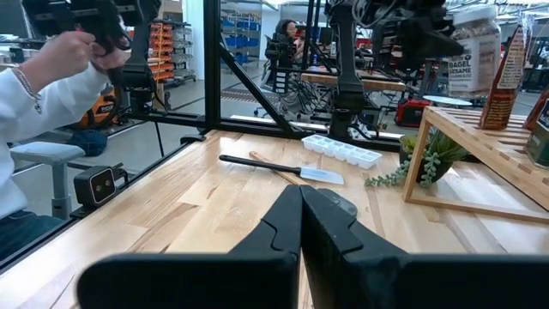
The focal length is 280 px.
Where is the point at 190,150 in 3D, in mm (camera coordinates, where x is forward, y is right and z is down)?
(643, -190, -10)

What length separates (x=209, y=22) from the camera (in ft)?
2.287

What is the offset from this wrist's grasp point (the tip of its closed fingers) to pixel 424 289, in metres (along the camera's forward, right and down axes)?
(-0.073, 0.009, -0.001)

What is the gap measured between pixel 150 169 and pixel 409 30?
49.8 centimetres

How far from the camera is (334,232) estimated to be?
0.069m

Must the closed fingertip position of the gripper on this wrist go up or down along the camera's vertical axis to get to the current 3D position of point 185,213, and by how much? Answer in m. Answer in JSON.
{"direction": "down", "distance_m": 0.068}

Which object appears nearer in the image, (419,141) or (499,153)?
(499,153)

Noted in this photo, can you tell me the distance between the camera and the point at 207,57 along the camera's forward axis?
0.732m

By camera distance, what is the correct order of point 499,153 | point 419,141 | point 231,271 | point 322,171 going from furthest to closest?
point 322,171 > point 419,141 > point 499,153 > point 231,271

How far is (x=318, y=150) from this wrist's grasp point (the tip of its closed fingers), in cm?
58.8

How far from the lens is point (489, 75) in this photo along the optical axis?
0.338 meters

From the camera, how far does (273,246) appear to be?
6.2cm

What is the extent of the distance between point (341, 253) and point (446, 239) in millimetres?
424

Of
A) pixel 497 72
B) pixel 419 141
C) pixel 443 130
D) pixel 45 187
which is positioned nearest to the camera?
pixel 497 72

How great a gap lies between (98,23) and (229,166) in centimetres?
32.1

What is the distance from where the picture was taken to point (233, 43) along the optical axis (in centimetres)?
428.3

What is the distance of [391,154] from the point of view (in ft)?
2.327

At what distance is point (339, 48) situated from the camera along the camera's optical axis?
72.2 centimetres

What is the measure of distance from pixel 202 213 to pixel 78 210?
175 mm

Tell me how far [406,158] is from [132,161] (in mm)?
2275

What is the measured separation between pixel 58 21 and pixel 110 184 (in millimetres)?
238

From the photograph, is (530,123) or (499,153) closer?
(499,153)

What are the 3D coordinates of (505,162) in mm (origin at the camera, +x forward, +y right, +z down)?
(223, 186, 6)

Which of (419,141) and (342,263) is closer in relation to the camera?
(342,263)

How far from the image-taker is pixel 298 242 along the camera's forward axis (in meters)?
0.066

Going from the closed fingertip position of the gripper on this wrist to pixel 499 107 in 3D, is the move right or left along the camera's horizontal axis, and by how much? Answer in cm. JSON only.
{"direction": "right", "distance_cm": 24.1}

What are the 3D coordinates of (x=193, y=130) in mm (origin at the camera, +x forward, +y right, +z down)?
(821, -235, -71)
